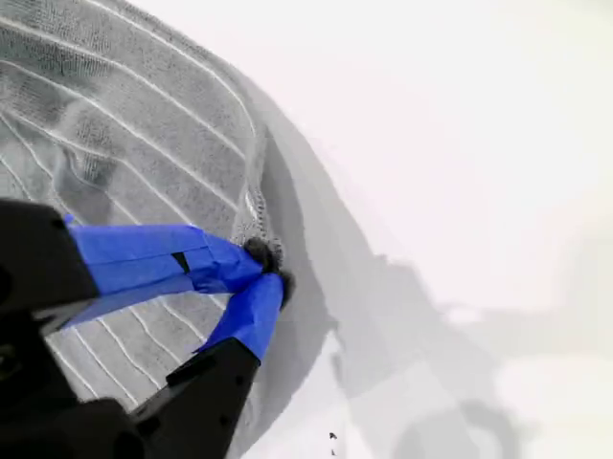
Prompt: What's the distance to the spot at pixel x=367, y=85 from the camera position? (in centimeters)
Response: Looks like 17.8cm.

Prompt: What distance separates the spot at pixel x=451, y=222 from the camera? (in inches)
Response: Its depth is about 6.5in.

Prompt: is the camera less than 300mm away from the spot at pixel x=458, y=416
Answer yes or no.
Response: Yes

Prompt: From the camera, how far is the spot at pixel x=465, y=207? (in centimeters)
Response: It's 16.2cm away.

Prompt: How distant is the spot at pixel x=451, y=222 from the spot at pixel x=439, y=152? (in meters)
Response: It's about 0.027m.

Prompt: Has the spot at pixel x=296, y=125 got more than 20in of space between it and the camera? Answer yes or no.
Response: No

